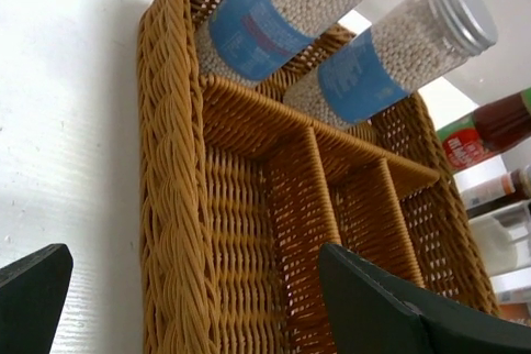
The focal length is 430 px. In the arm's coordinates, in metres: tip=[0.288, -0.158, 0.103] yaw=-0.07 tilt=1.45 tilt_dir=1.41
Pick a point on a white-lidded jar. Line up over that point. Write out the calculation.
White-lidded jar: pixel (441, 26)
Spot straight below the gripper: (90, 316)
Offset right in the image ≈ 0.147 m
Offset up in the image ≈ 0.174 m
Image right, in the arm's axes = (cos(yaw), sin(yaw)) = (cos(-0.07), sin(-0.07)) = (0.998, -0.070)
Image up, in the arm's axes = (-sin(yaw), cos(yaw)) = (0.070, 0.998)
Move = offset right · image right + offset up · image up = 0.147 · (0.998, -0.070) + 0.174 · (0.070, 0.998) = (0.159, 0.163) m
New position = tip + move = (0.288, -0.158) + (0.159, 0.163) = (0.447, 0.005) m
Length of the move = √(0.159² + 0.163²) = 0.228 m
Lined up already (within 0.02 m)? 0.228 ≥ 0.02, so no
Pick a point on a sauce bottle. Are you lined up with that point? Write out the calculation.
Sauce bottle: pixel (495, 128)
Spot straight below the gripper: (90, 316)
Offset right in the image ≈ 0.342 m
Offset up in the image ≈ 0.217 m
Image right, in the arm's axes = (cos(yaw), sin(yaw)) = (cos(-0.07), sin(-0.07)) = (0.998, -0.070)
Image up, in the arm's axes = (-sin(yaw), cos(yaw)) = (0.070, 0.998)
Move = offset right · image right + offset up · image up = 0.342 · (0.998, -0.070) + 0.217 · (0.070, 0.998) = (0.357, 0.193) m
New position = tip + move = (0.288, -0.158) + (0.357, 0.193) = (0.645, 0.035) m
Length of the move = √(0.357² + 0.193²) = 0.406 m
Lined up (within 0.02 m)? 0.406 ≥ 0.02, so no
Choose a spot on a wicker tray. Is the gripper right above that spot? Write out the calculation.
Wicker tray: pixel (249, 183)
Spot straight below the gripper: (90, 316)
Offset right in the image ≈ 0.098 m
Offset up in the image ≈ 0.110 m
Image right, in the arm's axes = (cos(yaw), sin(yaw)) = (cos(-0.07), sin(-0.07)) = (0.998, -0.070)
Image up, in the arm's axes = (-sin(yaw), cos(yaw)) = (0.070, 0.998)
Move = offset right · image right + offset up · image up = 0.098 · (0.998, -0.070) + 0.110 · (0.070, 0.998) = (0.106, 0.103) m
New position = tip + move = (0.288, -0.158) + (0.106, 0.103) = (0.394, -0.055) m
Length of the move = √(0.106² + 0.103²) = 0.148 m
Lined up (within 0.02 m)? 0.148 ≥ 0.02, so no
